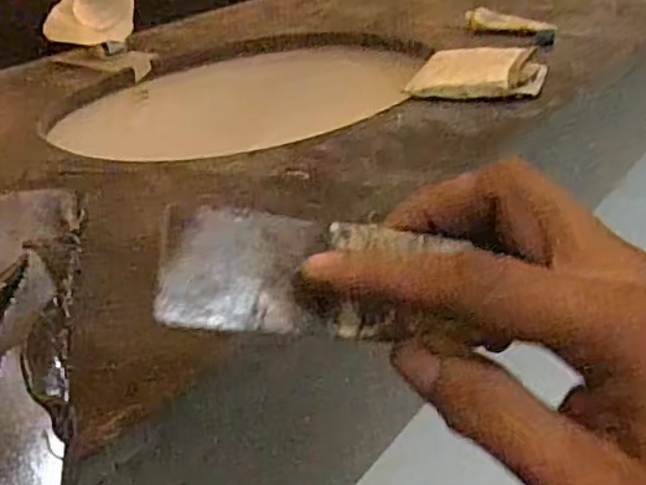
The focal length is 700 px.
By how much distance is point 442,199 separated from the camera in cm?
21.7

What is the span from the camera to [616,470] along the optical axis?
0.182 m

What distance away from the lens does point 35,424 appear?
0.188 m

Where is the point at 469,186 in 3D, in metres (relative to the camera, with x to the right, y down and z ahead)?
(0.044, -0.017, 0.215)

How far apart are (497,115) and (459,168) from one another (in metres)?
0.112

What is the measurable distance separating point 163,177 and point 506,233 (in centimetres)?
32.2

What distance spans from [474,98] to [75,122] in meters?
0.377

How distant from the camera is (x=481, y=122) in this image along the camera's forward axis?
1.771 feet

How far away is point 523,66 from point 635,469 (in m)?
0.479

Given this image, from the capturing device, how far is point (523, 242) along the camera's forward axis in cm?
20.8

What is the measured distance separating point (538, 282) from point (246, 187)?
312 millimetres

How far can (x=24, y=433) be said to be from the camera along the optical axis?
18.7cm

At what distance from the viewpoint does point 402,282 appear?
0.632 feet

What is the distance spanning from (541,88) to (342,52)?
262 mm

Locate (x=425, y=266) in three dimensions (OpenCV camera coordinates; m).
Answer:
(0.028, 0.006, 0.191)

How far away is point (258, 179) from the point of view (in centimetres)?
47.8

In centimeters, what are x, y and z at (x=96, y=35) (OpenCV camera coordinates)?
(-24.6, -22.4, 74.5)

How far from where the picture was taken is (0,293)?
0.653ft
